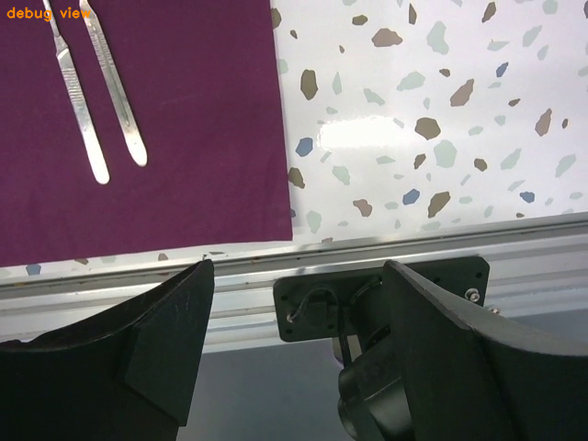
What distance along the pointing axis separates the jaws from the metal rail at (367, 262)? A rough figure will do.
Roughly 4 inches
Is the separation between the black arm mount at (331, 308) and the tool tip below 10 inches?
Yep
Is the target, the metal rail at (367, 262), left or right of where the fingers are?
Right
